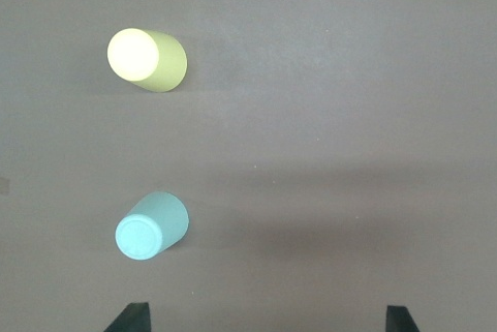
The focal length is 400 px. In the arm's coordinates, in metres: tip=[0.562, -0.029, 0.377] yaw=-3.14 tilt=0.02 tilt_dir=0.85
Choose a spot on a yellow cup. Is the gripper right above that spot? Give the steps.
Yellow cup: at (148, 60)
Spot straight below the gripper: (291, 177)
Gap right in the image ≈ -0.154 m
Gap up in the image ≈ 0.144 m
Image right, in the arm's axes = (cos(yaw), sin(yaw)) = (cos(-3.14), sin(-3.14)) = (-1.000, -0.002)
Image up, in the arm's axes = (-sin(yaw), cos(yaw)) = (0.002, -1.000)
Move = gap right × image right + gap up × image up = -0.154 × (-1.000, -0.002) + 0.144 × (0.002, -1.000) = (0.154, -0.144) m
New position = tip + move = (0.562, -0.029) + (0.154, -0.144) = (0.716, -0.173) m
Distance to move = √(0.154² + (-0.144)²) = 0.211 m
Lined up (within 0.02 m)? 0.211 ≥ 0.02, so no
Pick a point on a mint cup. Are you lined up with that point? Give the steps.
Mint cup: at (151, 228)
Spot straight below the gripper: (291, 177)
Gap right in the image ≈ -0.161 m
Gap up in the image ≈ -0.045 m
Image right, in the arm's axes = (cos(yaw), sin(yaw)) = (cos(-3.14), sin(-3.14)) = (-1.000, -0.002)
Image up, in the arm's axes = (-sin(yaw), cos(yaw)) = (0.002, -1.000)
Move = gap right × image right + gap up × image up = -0.161 × (-1.000, -0.002) + (-0.045) × (0.002, -1.000) = (0.161, 0.045) m
New position = tip + move = (0.562, -0.029) + (0.161, 0.045) = (0.723, 0.016) m
Distance to move = √(0.161² + 0.045²) = 0.167 m
Lined up (within 0.02 m)? 0.167 ≥ 0.02, so no
